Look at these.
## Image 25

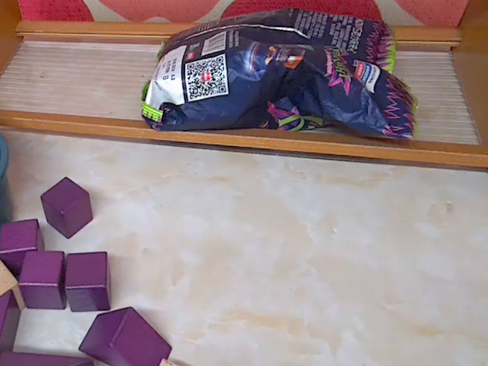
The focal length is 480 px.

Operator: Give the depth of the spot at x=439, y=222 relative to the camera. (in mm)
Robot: 422 millimeters
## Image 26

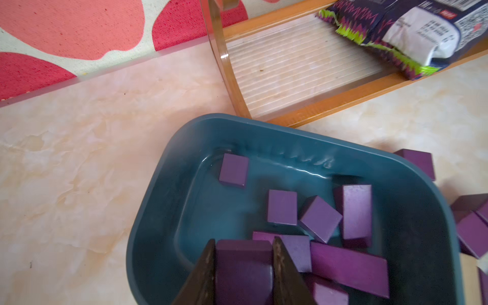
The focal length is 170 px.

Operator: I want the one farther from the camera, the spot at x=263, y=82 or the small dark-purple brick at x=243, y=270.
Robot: The spot at x=263, y=82
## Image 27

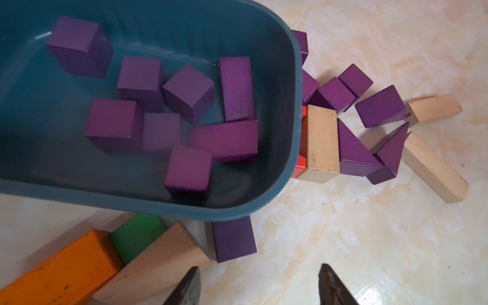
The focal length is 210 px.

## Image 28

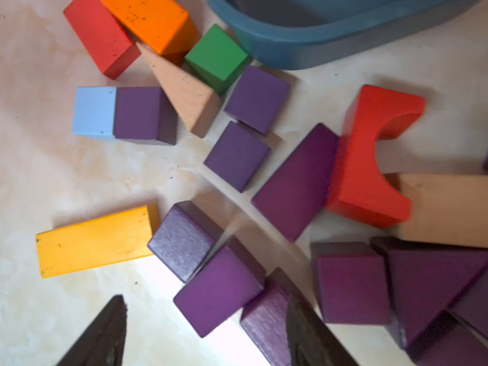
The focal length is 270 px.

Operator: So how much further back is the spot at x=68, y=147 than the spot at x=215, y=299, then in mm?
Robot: 26 millimeters
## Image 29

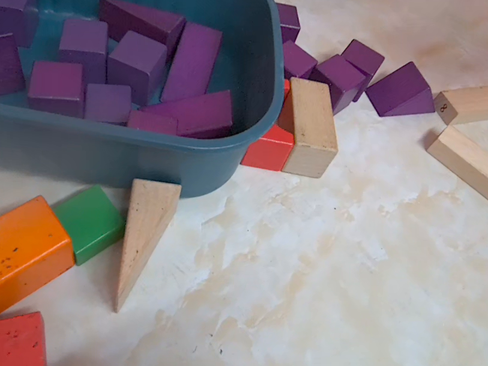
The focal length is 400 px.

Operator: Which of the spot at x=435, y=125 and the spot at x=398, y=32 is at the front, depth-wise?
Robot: The spot at x=435, y=125
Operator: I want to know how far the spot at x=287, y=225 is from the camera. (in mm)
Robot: 257 millimeters
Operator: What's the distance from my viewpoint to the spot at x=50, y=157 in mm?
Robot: 204 millimeters
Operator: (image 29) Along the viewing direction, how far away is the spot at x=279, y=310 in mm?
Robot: 226 millimeters
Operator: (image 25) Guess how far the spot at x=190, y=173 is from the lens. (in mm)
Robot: 434 millimeters
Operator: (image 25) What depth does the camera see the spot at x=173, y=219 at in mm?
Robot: 392 millimeters
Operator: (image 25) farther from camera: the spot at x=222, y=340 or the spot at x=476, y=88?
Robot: The spot at x=476, y=88
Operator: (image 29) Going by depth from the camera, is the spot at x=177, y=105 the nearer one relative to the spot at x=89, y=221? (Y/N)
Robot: N
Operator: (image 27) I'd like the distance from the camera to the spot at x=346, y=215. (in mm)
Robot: 185 millimeters
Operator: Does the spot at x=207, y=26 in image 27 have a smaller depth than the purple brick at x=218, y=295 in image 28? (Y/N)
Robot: N
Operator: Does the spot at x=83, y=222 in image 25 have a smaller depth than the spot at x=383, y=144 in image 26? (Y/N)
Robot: N
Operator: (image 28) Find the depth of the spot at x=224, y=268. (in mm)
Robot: 157 millimeters
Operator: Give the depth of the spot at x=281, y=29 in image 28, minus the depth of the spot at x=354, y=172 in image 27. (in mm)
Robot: -84 millimeters
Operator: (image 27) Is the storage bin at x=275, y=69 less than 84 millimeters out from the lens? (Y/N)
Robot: N
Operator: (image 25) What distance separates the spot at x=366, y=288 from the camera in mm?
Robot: 370 millimeters
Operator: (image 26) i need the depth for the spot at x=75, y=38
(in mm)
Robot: 266 millimeters
